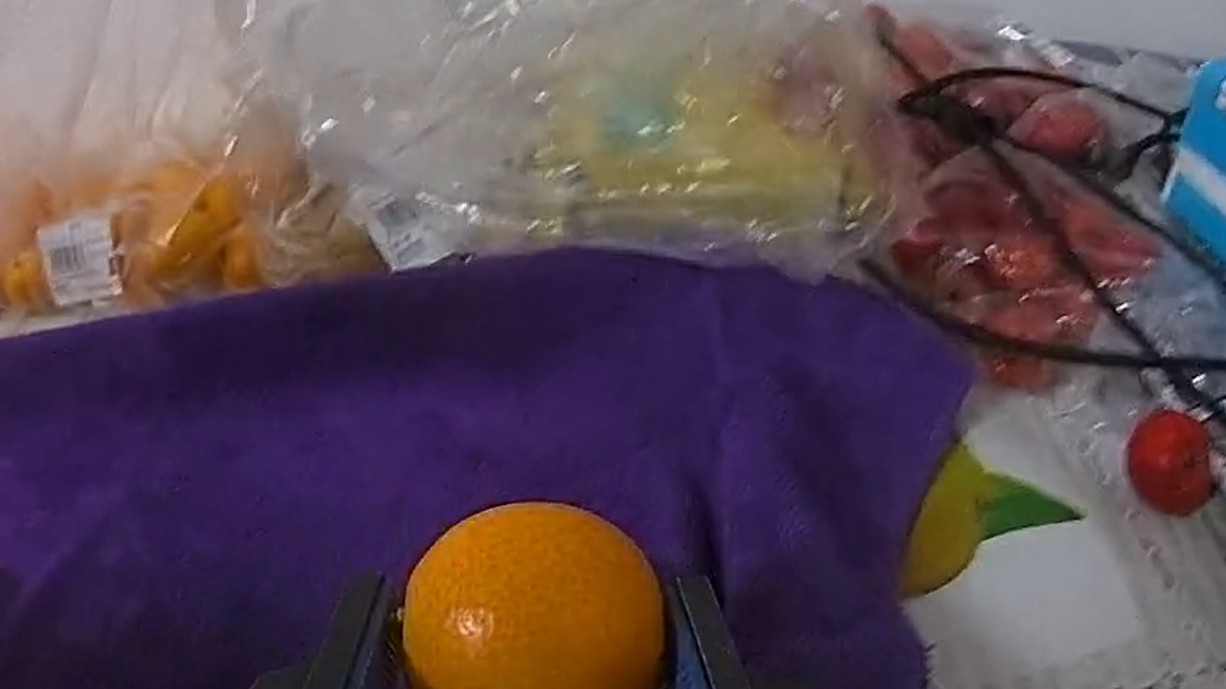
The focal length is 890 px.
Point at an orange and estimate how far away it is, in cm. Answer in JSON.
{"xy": [530, 645], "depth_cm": 9.9}
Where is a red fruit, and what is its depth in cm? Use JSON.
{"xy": [1169, 458], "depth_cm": 17.8}
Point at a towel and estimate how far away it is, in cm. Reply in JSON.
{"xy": [148, 503], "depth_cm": 25.6}
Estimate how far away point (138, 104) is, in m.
0.29
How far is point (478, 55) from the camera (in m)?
0.23
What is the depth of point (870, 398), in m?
0.21
